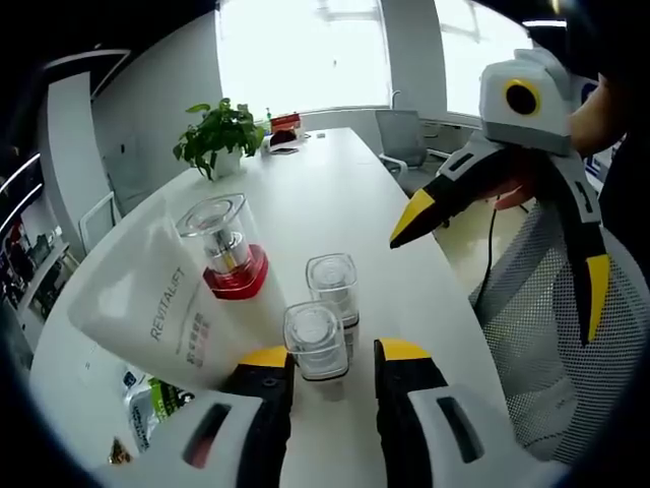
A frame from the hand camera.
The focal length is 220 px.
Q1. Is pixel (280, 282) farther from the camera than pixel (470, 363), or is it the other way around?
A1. Pixel (280, 282) is deeper.

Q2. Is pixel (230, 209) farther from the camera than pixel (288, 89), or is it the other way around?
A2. Pixel (288, 89) is deeper.

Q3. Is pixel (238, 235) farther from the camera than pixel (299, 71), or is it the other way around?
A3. Pixel (299, 71) is deeper.

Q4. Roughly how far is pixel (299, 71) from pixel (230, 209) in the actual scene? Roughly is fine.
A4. Estimated: 2.35 m.

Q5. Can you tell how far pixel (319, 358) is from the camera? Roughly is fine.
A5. 0.09 m.

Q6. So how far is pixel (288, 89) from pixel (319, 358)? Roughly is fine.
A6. I get 2.39 m.

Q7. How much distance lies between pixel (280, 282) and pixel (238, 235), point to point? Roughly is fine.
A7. Approximately 0.19 m.

